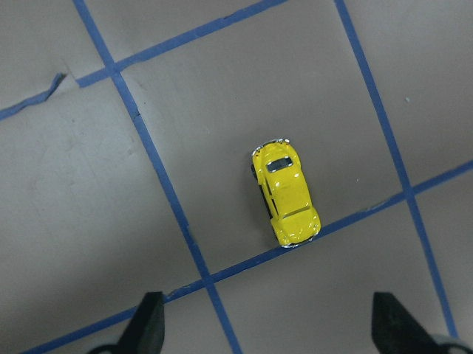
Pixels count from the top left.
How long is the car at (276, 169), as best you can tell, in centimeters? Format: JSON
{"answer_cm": 11.2}
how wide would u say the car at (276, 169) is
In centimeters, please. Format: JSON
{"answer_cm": 4.6}
